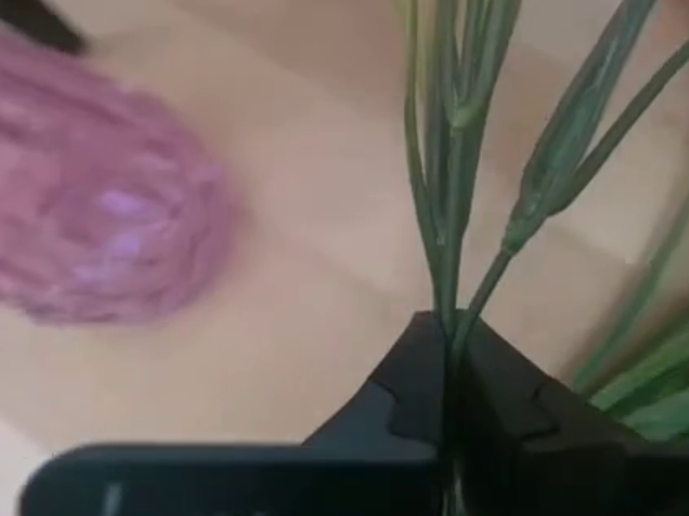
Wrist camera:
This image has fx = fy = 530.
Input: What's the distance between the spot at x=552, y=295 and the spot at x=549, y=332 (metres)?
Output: Somewhere around 0.012 m.
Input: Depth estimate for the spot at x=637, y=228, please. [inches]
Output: Maybe 6.2 in.
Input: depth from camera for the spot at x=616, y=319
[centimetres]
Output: The spot at x=616, y=319 sits about 15.5 cm away.
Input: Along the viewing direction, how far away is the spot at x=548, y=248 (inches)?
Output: About 6.3 in from the camera.
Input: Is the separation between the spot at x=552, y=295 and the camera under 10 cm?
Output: No.
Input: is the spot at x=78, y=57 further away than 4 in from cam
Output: Yes.
